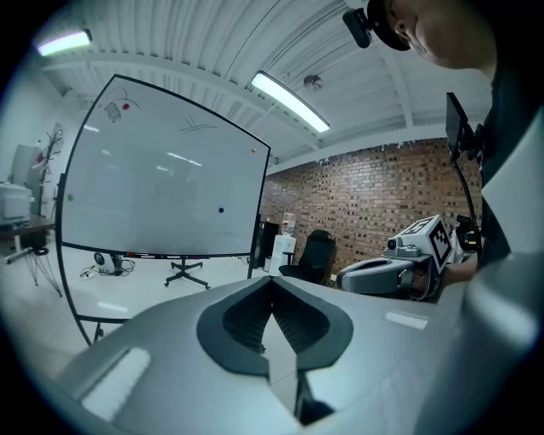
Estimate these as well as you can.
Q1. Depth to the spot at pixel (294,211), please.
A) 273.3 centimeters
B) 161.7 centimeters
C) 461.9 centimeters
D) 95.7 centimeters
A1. A

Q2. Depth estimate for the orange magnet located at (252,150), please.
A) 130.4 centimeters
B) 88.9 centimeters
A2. B

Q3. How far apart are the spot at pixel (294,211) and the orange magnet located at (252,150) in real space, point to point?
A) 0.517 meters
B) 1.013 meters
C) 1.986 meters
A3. C

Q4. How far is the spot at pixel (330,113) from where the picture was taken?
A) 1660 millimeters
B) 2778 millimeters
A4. A

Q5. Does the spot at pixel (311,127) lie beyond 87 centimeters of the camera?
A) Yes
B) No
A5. A

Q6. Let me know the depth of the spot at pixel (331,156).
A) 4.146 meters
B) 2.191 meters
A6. B

